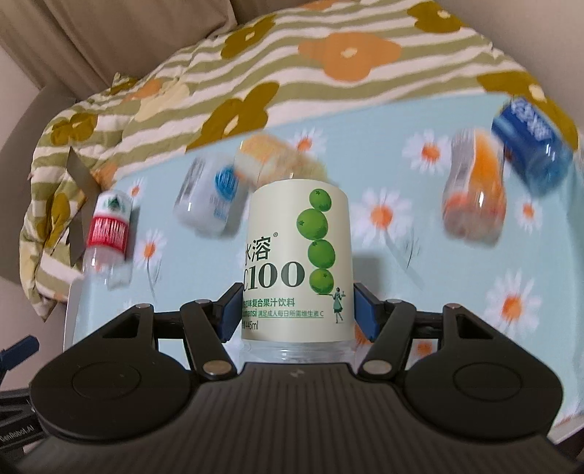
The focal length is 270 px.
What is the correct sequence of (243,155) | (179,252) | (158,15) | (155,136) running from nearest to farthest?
(243,155) → (179,252) → (155,136) → (158,15)

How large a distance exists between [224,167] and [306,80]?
0.456m

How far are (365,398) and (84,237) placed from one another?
934mm

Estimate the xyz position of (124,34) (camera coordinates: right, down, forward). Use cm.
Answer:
(-89.0, -100.3, 93.0)

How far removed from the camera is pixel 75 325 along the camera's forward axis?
0.935 feet

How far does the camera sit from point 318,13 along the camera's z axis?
794mm

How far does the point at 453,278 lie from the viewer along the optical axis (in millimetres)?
206

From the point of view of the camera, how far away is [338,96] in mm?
572

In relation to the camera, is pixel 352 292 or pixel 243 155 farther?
pixel 243 155

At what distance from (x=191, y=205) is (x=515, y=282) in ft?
1.029

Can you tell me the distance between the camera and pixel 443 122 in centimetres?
26.9

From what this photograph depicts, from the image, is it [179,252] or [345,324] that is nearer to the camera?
[345,324]

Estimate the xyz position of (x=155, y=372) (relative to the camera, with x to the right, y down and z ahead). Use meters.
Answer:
(-0.032, 0.034, 0.050)

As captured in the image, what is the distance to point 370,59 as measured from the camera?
23.78 inches

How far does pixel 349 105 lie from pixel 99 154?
3.135ft

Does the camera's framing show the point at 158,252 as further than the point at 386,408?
Yes

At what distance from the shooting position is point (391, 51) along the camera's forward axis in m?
0.595

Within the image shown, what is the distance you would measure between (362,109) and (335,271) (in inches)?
10.31

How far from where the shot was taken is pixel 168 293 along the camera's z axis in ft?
0.925

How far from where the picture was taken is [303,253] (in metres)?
0.119

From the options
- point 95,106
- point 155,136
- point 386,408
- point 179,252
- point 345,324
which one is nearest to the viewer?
point 386,408

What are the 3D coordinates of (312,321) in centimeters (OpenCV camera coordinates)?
(0.7, 3.9, 10.9)

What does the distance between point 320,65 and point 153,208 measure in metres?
0.557
